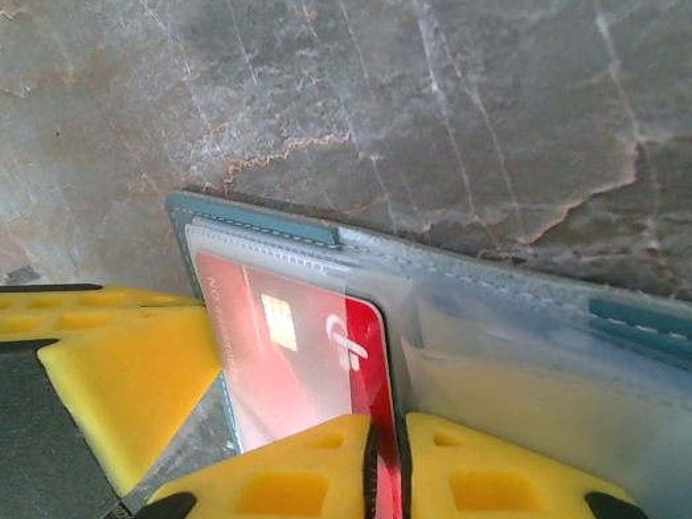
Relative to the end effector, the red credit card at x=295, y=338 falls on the left.
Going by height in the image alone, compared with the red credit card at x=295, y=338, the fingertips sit lower.
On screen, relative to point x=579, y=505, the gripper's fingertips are higher.
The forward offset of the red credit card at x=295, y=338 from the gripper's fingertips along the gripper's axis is 0.02 m.
